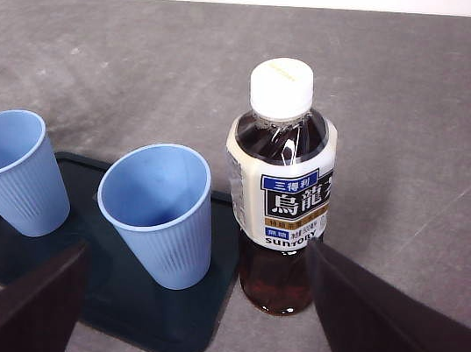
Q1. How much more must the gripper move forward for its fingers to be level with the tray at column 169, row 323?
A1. That'd be 14.4 cm.

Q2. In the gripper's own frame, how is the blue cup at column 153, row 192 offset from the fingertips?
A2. The gripper should go 3.8 cm to the left, 7.8 cm down and 20.2 cm forward.

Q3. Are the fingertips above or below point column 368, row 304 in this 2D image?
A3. The fingertips appear above point column 368, row 304 in the 2D image.

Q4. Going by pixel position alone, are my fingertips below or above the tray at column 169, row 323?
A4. The fingertips appear above the tray at column 169, row 323 in the 2D image.

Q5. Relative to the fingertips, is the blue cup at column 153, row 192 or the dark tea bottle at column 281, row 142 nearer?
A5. Looks like the dark tea bottle.

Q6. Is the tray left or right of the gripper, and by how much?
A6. That's 2.3 cm to the left.

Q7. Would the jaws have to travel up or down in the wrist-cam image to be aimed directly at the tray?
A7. The answer is down.

